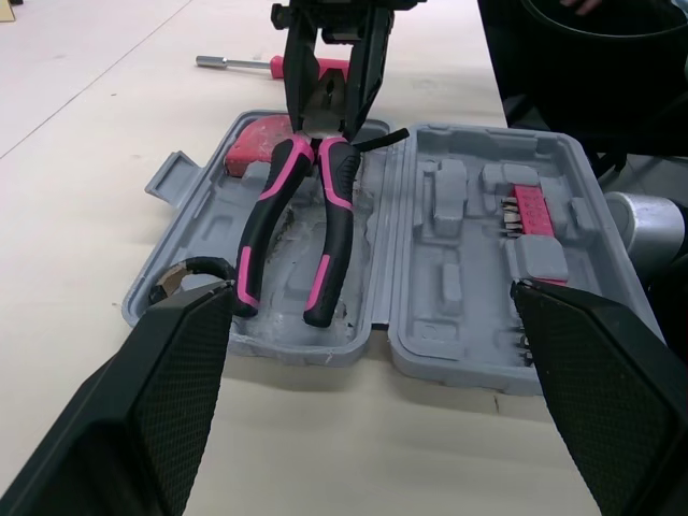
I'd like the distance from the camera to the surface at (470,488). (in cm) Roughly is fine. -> 16
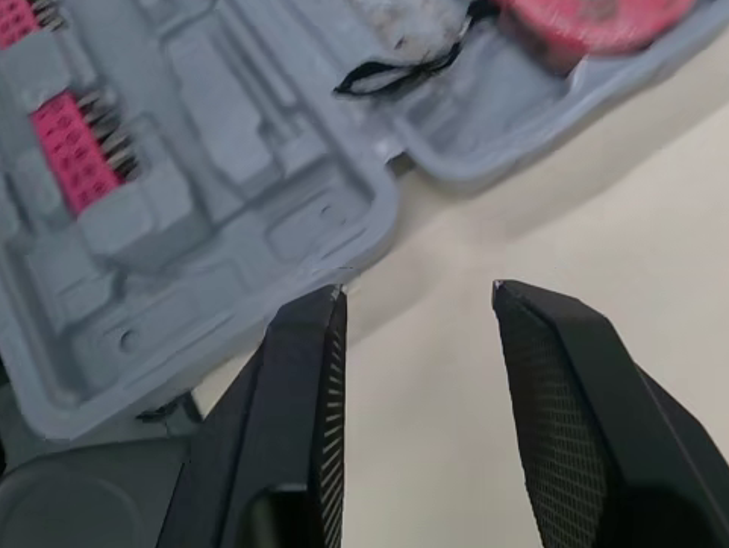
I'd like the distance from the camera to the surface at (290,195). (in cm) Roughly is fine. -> 18
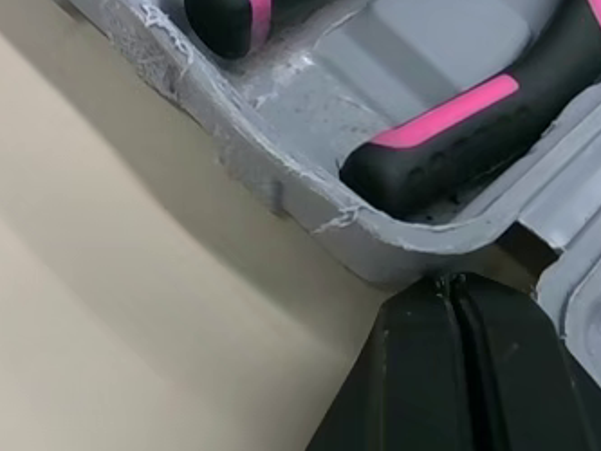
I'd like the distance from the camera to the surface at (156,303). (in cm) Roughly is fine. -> 11
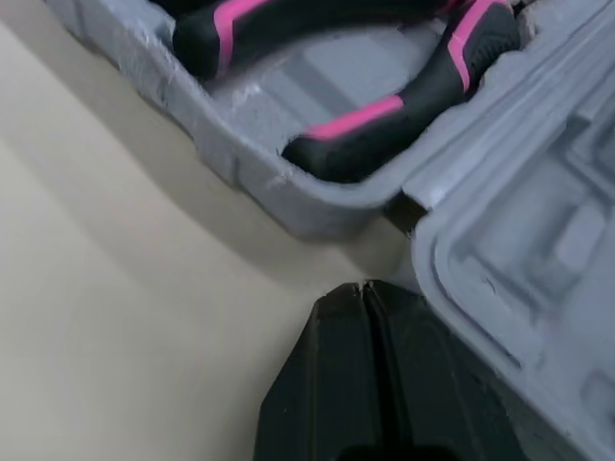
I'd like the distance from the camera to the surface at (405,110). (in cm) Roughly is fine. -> 12
